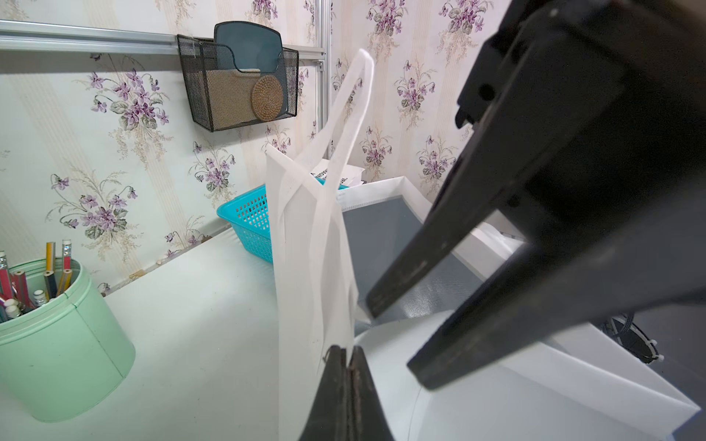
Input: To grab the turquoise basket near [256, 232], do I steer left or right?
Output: left
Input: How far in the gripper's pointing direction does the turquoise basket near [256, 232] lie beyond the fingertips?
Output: 34.0 cm
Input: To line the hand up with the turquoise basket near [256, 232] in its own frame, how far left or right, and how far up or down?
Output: 17.3 cm left, 14.4 cm down
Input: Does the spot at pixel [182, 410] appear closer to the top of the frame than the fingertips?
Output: no
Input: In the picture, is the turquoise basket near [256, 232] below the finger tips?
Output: no
